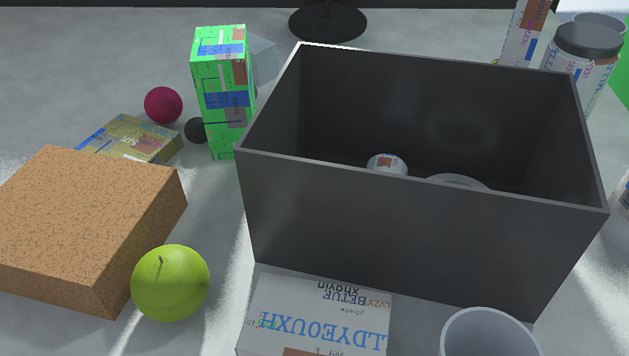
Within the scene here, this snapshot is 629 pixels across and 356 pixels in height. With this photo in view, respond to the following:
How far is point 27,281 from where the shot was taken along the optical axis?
0.44 meters

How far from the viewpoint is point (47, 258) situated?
1.413ft

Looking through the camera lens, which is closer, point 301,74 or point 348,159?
point 301,74

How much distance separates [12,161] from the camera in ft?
2.08

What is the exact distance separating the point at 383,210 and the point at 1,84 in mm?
754

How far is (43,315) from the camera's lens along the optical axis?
0.46m

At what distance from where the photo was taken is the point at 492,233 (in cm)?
37.1

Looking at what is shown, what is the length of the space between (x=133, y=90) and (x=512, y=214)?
2.117 feet

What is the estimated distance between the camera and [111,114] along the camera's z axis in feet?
2.33

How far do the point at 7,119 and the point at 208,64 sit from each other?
16.29 inches

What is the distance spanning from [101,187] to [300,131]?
0.25 meters

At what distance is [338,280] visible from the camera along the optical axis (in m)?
0.48

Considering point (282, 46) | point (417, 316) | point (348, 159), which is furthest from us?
point (282, 46)

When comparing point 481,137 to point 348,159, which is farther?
point 348,159

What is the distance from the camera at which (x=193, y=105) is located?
723mm

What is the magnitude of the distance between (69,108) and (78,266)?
40.0cm

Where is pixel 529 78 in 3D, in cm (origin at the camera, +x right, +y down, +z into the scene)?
(23.2, -10.6, 47.3)

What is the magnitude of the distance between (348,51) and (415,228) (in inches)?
8.99

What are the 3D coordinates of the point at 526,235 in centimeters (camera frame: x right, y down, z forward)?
(17.4, 4.7, 36.2)

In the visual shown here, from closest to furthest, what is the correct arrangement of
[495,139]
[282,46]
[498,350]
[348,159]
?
[498,350] < [495,139] < [348,159] < [282,46]

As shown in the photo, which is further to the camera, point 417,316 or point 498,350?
point 417,316

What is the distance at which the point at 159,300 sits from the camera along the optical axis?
40.8cm

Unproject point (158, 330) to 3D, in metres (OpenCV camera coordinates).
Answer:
(-0.158, 0.155, 0.447)
